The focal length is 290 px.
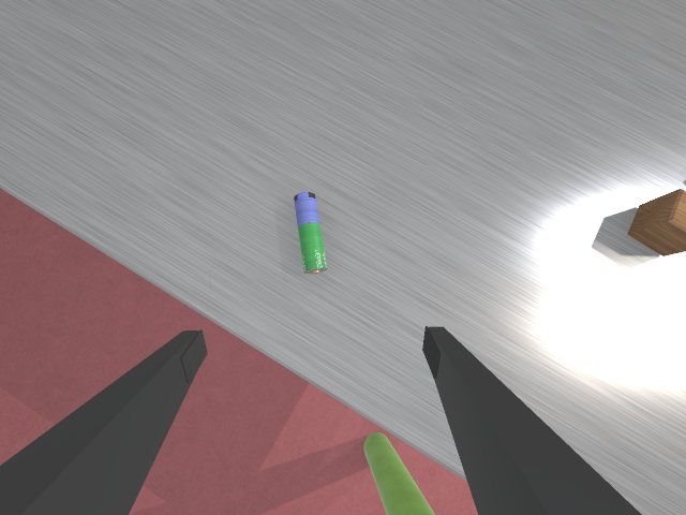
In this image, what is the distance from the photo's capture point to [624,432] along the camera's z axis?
0.174m

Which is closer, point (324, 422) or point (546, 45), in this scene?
point (546, 45)

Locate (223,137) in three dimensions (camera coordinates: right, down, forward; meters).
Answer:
(-0.084, -0.084, 0.205)

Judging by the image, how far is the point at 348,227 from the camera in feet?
0.640

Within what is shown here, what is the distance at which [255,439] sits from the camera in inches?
37.80

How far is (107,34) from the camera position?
0.221 meters

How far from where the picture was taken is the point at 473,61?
9.39 inches

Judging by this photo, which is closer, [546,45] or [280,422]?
[546,45]

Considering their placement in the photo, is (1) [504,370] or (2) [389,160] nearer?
(1) [504,370]

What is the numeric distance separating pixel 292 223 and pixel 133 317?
3.664 ft

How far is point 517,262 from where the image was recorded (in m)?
0.197

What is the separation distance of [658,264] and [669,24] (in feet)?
0.780

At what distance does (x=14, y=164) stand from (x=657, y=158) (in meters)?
0.460

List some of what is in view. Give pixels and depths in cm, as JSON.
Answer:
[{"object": "cube", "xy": [661, 223], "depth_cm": 18.6}, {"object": "battery", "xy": [310, 233], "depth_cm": 17.7}]

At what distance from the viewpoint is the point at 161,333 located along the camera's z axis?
1.022 metres

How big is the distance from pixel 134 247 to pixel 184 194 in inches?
1.76

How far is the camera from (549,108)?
0.760 ft

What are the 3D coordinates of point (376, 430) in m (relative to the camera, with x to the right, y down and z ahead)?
(0.115, 0.587, 0.991)
